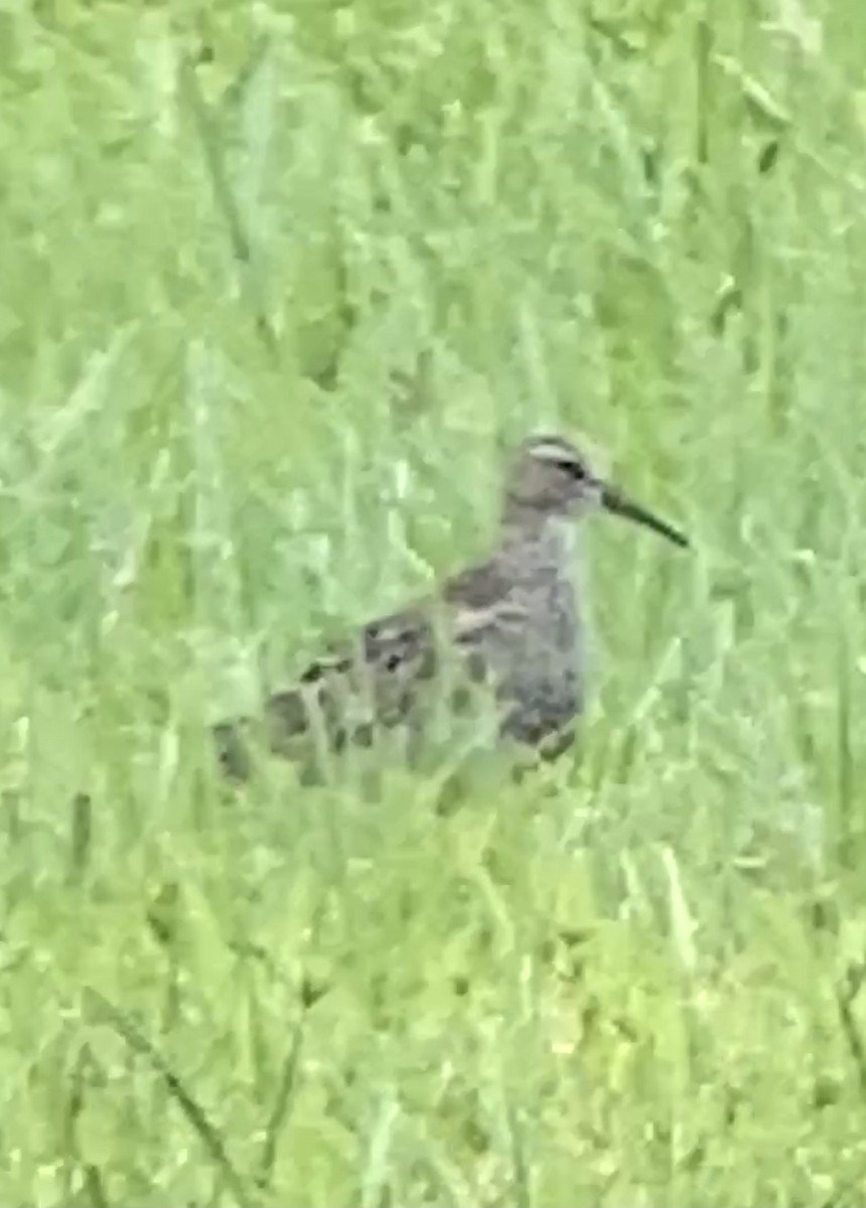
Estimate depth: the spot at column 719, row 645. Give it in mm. 1032mm
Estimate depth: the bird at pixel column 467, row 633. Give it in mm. 1026mm
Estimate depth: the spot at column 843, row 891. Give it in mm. 1032mm
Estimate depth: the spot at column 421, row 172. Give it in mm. 1030mm
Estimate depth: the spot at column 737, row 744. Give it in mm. 1030mm
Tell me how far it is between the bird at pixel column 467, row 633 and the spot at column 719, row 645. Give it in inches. 3in
